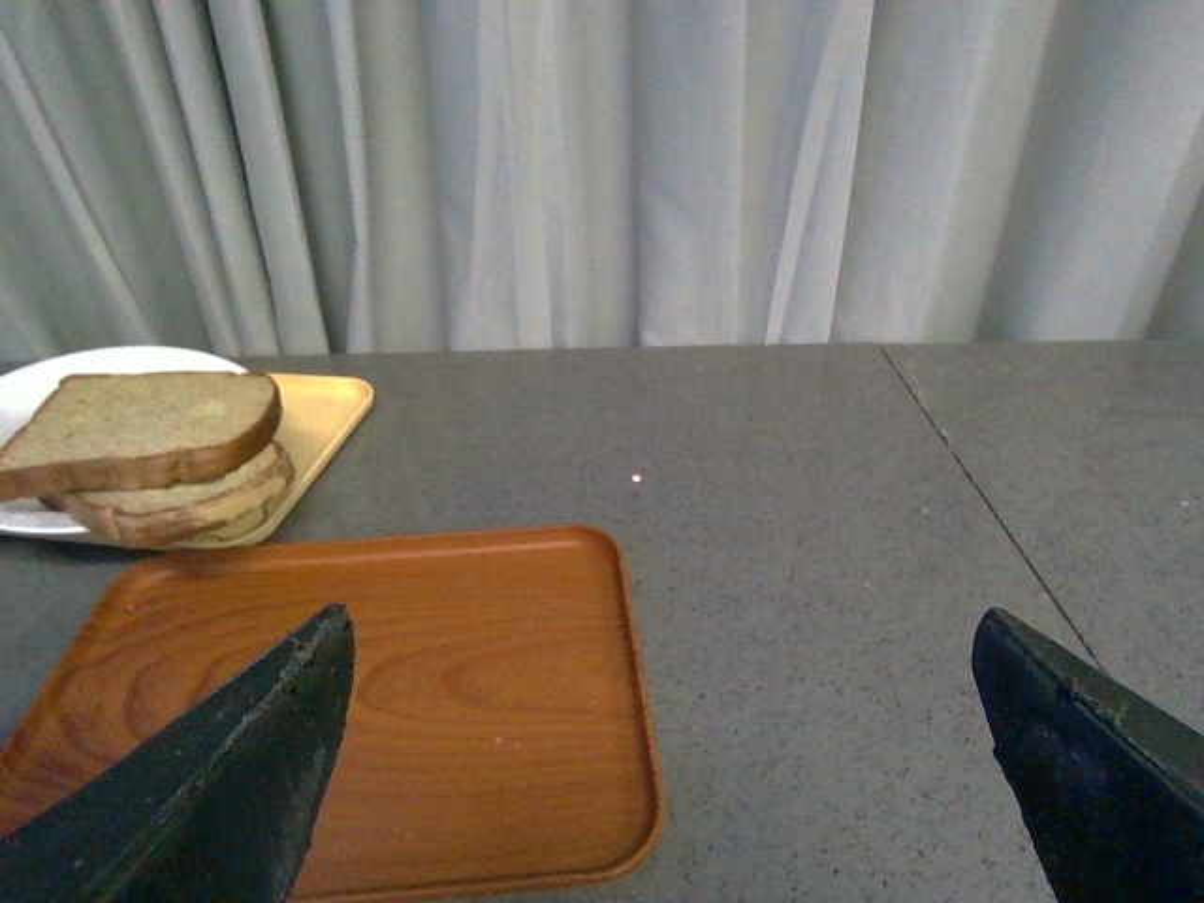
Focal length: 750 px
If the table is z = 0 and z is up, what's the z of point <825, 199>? 14.9 cm.
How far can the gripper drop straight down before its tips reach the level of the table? 23.5 cm.
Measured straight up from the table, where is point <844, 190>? 15.7 cm.
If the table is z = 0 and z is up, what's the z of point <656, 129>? 20.3 cm.
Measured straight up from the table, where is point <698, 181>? 16.5 cm.
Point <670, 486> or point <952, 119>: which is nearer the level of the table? Point <670, 486>.
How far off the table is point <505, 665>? 0.0 cm.
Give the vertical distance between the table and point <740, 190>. 15.8 cm.
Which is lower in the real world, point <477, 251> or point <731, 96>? Point <477, 251>.
